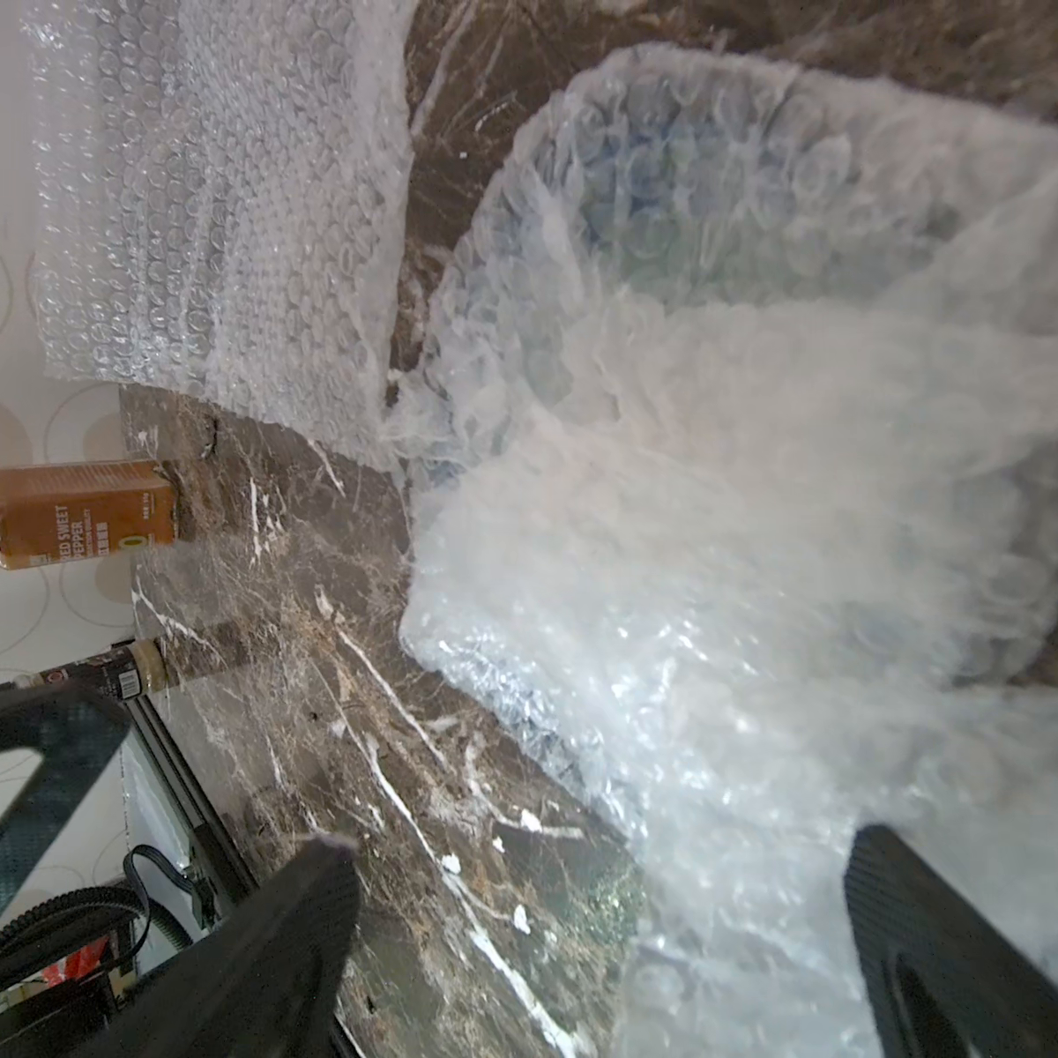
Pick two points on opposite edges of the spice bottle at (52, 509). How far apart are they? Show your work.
Physical size ≈ 5.4 cm
Edge pixels: (47, 465), (59, 563)
Size in pixels = √((59 - 47)² + (563 - 465)²) = 99 px
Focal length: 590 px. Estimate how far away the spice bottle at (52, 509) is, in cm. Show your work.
Depth = focal length · physical size / size in pixels = 590 · 5.4 / 99 = 32.2 cm
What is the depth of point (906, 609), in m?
0.092
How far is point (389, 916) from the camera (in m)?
0.275
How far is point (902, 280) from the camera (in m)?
0.078
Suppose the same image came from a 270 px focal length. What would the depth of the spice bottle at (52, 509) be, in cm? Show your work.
Depth = focal length · physical size / size in pixels = 270 · 5.4 / 99 = 14.7 cm
